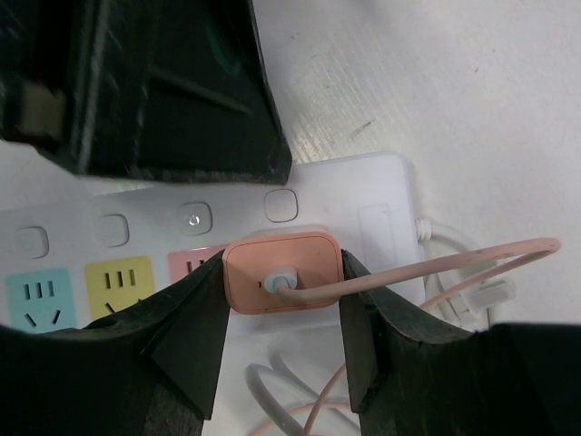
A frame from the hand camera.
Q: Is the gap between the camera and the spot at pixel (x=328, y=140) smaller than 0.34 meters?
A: yes
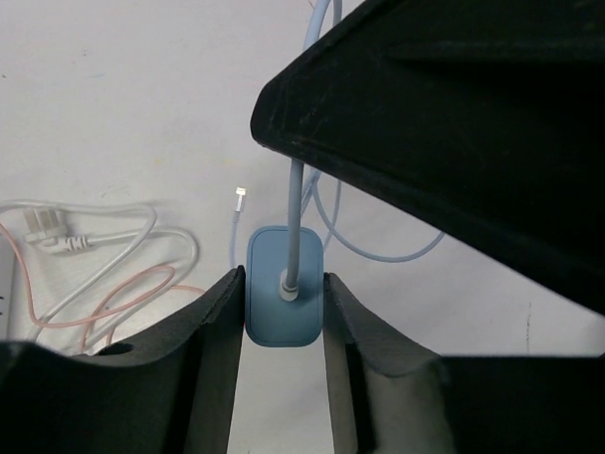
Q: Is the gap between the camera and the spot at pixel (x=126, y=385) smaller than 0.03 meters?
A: no
